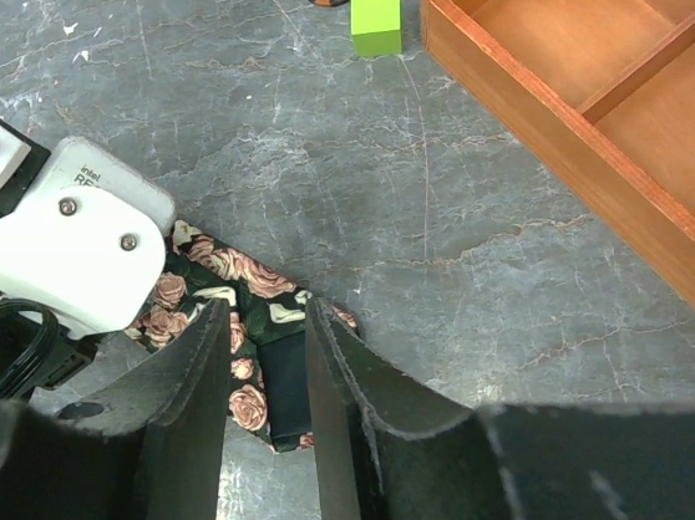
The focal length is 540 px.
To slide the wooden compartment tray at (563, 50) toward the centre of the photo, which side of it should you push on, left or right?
right
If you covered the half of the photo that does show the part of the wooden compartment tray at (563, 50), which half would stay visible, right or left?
left
